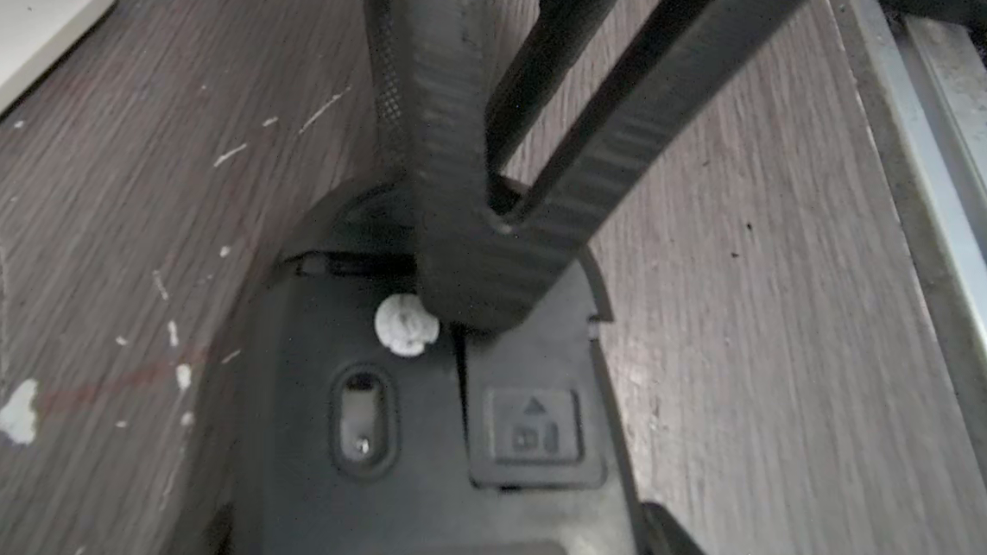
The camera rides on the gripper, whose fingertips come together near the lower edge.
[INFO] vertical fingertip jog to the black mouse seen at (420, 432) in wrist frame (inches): up: 1.1
